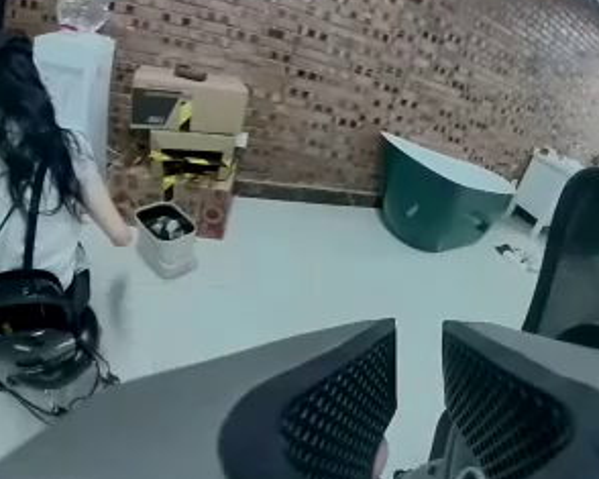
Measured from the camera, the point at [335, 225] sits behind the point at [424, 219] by 0.29m.
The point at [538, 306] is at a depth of 0.47m.
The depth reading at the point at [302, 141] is 2.01m.
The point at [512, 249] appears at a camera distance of 2.18m.
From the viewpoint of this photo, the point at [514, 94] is 1.90m away.
